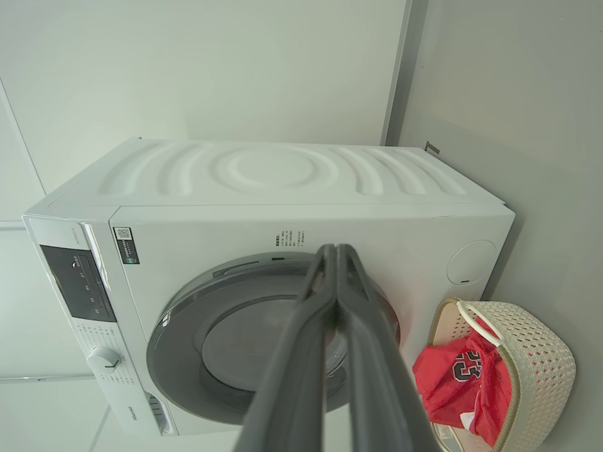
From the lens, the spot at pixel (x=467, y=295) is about five hundred ninety-one millimetres away.
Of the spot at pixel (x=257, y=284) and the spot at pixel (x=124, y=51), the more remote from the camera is the spot at pixel (x=124, y=51).
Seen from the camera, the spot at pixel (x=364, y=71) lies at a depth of nine hundred sixty-eight millimetres.
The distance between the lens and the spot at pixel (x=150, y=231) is four hundred ninety-one millimetres.
